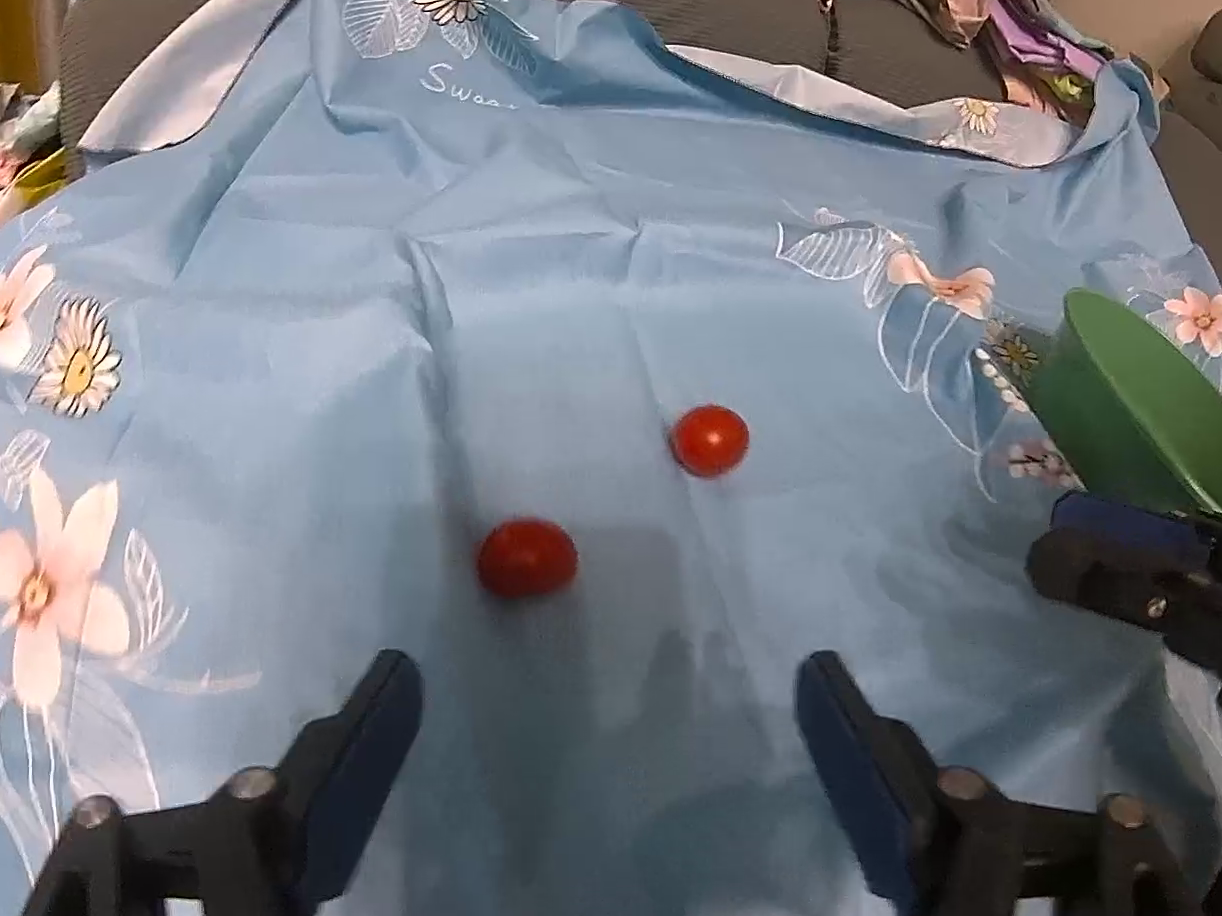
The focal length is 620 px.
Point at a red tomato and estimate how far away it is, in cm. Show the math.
Position in the image: (529, 557)
Endpoints: (477, 564), (576, 550)
Apparent size = √((576 - 477)² + (564 - 550)²) = 100 px
Physical size ≈ 3.0 cm
Distance = focal length × physical size / apparent size = 620 × 3.0 / 100 = 18.6 cm
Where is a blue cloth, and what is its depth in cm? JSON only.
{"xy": [224, 413], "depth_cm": 19.9}
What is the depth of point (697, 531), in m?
0.219
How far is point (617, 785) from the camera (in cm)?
16.0
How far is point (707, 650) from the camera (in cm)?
19.1
